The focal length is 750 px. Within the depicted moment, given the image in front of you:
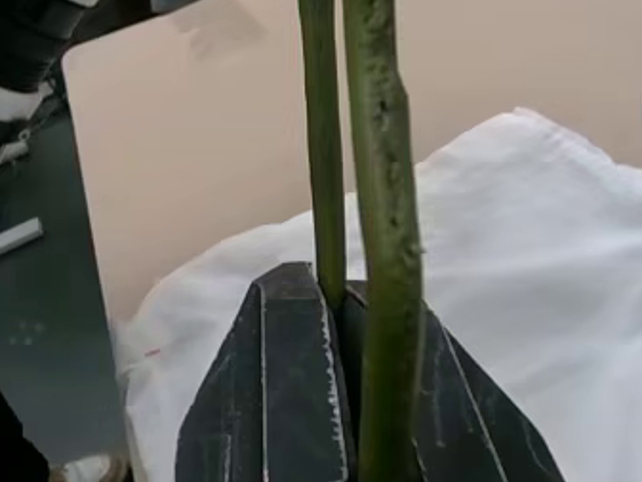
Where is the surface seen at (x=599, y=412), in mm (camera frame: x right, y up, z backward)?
(104, -64, -286)

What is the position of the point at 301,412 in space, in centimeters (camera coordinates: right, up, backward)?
(-0.2, -1.5, -6.4)

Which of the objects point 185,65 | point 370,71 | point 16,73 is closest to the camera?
point 370,71

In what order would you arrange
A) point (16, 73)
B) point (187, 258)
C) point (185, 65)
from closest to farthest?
1. point (16, 73)
2. point (187, 258)
3. point (185, 65)

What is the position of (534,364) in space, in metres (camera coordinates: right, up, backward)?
(0.085, -0.049, -0.305)

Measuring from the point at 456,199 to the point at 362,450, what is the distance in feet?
1.056

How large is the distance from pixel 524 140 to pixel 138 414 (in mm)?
236

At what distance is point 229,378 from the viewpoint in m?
0.069

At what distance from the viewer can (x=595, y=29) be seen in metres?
0.462

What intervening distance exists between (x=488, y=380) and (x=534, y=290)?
0.270 metres

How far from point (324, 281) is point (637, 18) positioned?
0.443 m

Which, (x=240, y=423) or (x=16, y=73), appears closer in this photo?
(x=240, y=423)

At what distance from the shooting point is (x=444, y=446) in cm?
6.3

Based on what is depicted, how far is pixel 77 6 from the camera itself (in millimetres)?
261

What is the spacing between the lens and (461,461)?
0.062 meters

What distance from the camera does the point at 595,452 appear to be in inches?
10.82

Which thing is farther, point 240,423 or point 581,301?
point 581,301

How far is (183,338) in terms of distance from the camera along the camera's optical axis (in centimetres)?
34.8

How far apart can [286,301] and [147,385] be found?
10.61 inches

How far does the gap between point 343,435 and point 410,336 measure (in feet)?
0.033

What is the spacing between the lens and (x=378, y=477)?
2.45 inches

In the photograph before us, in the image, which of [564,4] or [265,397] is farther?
[564,4]

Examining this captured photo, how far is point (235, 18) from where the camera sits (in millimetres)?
593
